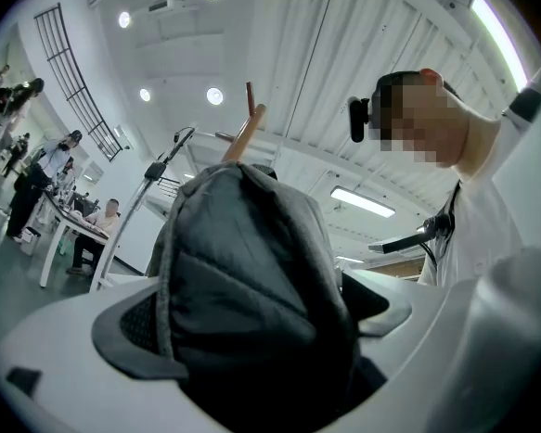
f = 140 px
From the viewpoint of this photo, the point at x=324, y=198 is 2.7 metres away.
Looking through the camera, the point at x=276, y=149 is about 0.8 metres away.
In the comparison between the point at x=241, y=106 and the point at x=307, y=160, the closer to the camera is the point at x=241, y=106.
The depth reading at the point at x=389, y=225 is 2.9 metres.
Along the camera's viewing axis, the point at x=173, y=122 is 1.7 metres out.
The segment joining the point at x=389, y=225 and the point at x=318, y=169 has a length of 2.5 metres.
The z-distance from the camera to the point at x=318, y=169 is 2.0 metres.
